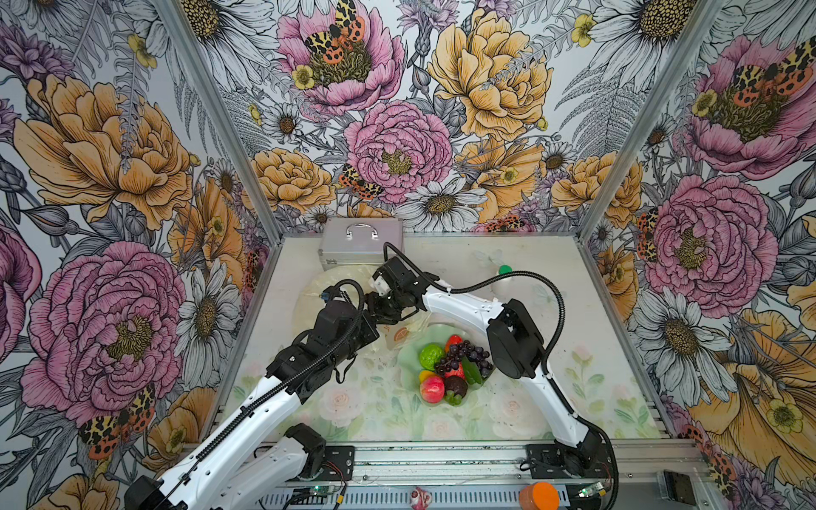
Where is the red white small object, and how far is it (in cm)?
(420, 500), 66.8 cm
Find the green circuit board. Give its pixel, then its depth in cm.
(597, 488), 72.0 cm
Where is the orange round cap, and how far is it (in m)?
(542, 495), 0.625 m
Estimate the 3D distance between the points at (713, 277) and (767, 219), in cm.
16.3
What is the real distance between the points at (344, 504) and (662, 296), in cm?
96.4
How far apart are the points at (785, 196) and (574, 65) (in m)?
0.542
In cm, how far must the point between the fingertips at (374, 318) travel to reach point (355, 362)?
14.0
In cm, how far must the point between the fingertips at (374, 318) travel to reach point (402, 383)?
19.5
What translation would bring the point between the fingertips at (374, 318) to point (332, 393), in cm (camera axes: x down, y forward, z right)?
21.0, 7.8, -12.0
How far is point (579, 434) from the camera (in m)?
0.646
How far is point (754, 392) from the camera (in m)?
0.649
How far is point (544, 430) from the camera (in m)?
0.810
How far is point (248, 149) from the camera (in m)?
1.020
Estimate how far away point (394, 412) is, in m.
0.829
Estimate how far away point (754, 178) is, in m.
0.651
